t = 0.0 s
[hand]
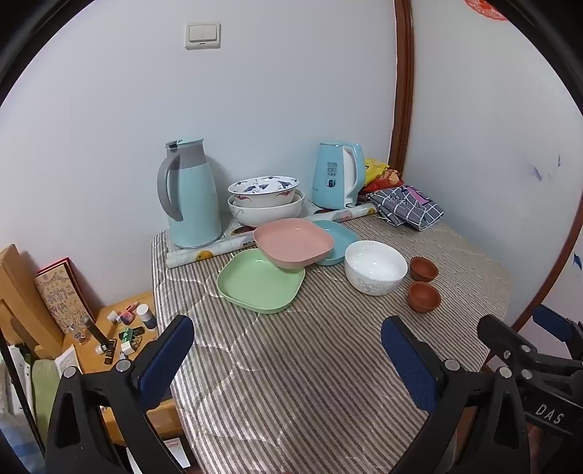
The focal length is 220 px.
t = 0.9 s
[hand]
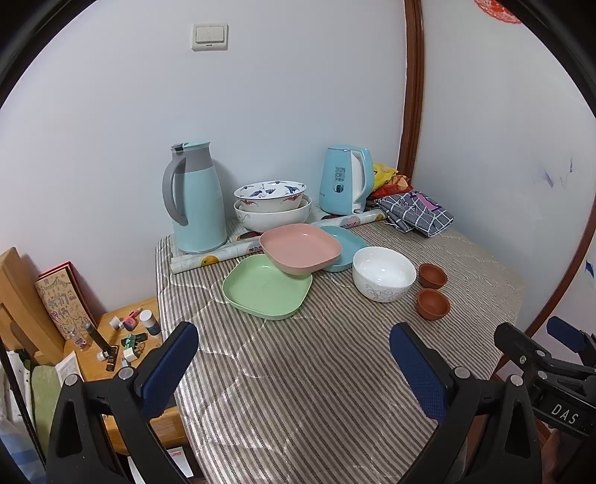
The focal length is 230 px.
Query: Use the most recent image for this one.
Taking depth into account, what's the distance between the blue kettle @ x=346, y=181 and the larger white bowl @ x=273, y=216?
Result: 0.259 m
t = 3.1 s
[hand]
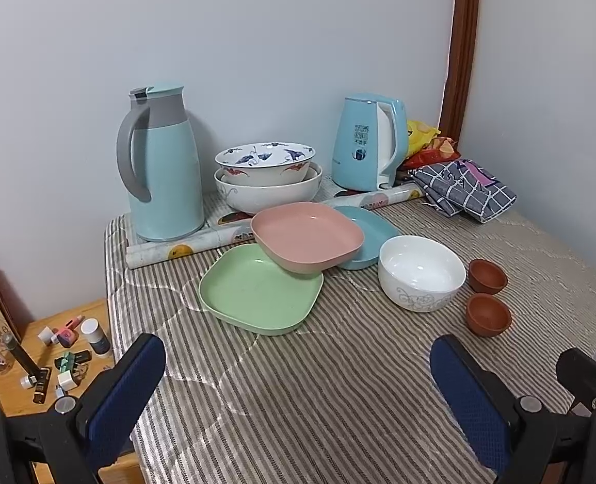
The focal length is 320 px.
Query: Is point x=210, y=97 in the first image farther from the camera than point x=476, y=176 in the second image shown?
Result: no
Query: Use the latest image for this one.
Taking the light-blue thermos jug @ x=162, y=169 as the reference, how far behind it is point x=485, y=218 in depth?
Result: 0.202 m
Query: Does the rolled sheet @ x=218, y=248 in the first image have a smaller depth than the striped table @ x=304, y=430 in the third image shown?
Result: no
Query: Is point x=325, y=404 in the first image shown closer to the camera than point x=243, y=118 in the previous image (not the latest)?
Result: yes
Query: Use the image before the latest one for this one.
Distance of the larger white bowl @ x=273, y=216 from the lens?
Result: 0.487 m
